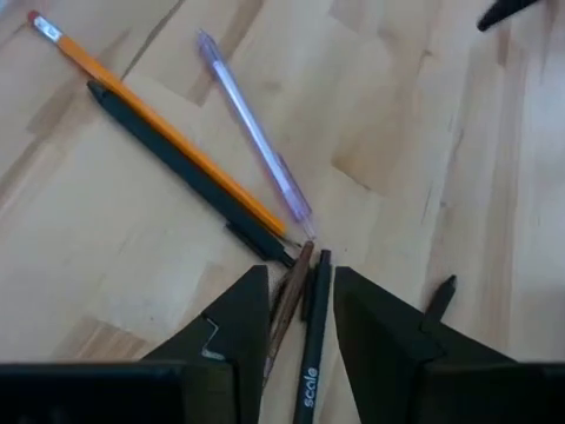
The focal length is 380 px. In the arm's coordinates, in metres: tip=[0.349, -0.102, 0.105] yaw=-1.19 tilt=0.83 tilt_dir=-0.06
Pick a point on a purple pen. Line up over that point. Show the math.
Purple pen: pixel (258, 139)
Spot straight below the gripper: (202, 321)
Error right in the picture ≈ 0.025 m
Error up in the picture ≈ 0.109 m
Picture right, in the arm's axes = (cos(yaw), sin(yaw)) = (cos(-1.19), sin(-1.19)) = (0.372, -0.928)
Picture up, in the arm's axes = (-sin(yaw), cos(yaw)) = (0.928, 0.372)
Move = error right * picture right + error up * picture up = 0.025 * (0.372, -0.928) + 0.109 * (0.928, 0.372) = (0.110, 0.017) m
Goal = tip + move = (0.349, -0.102) + (0.110, 0.017) = (0.459, -0.085) m
Length of the move = sqrt(0.110^2 + 0.017^2) = 0.111 m
Lined up already (within 0.02 m)? 0.111 >= 0.02, so no
